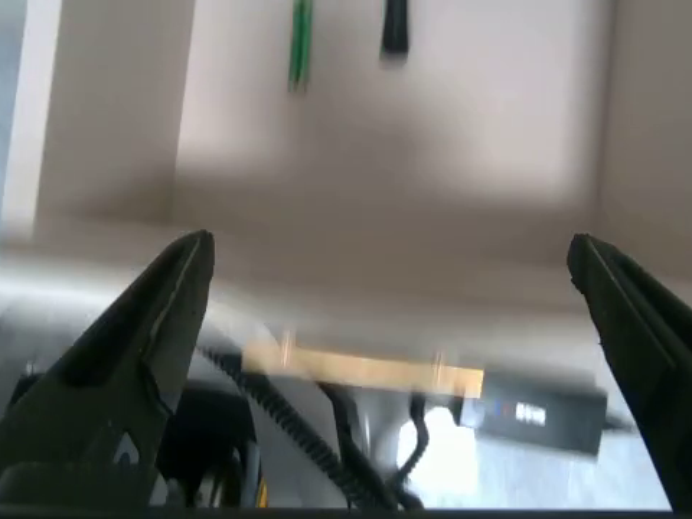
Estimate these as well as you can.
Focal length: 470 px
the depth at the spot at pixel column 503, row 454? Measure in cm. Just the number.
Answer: 71.0
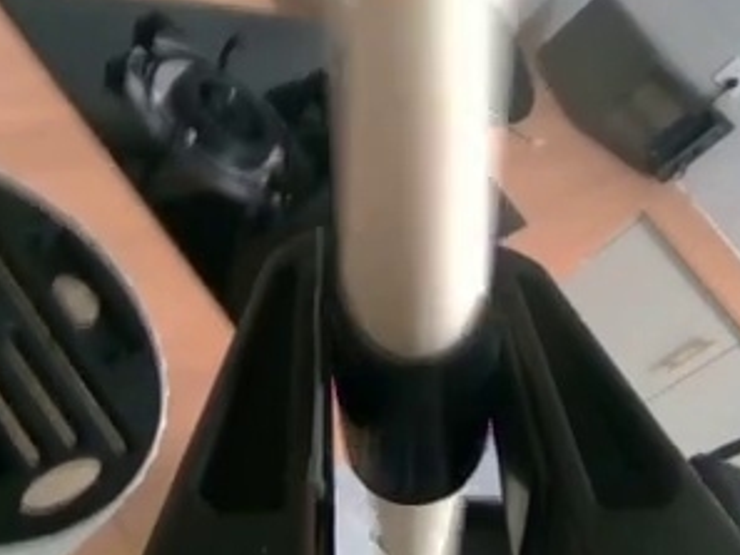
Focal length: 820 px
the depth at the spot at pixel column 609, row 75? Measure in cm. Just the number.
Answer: 160.5
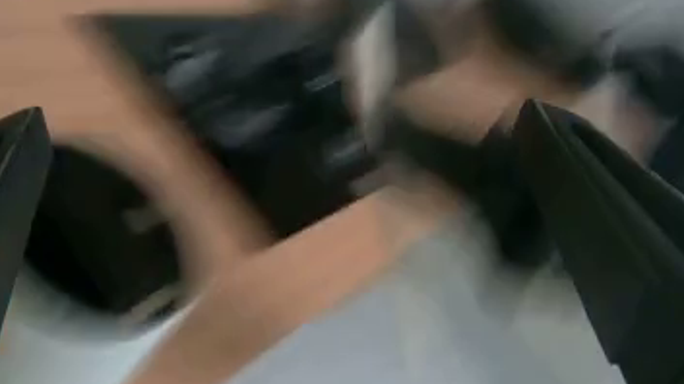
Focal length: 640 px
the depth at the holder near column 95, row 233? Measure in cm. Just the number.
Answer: 33.3
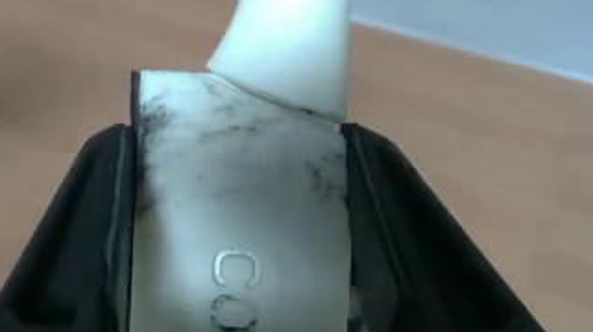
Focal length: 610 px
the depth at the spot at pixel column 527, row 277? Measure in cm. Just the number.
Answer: 49.1
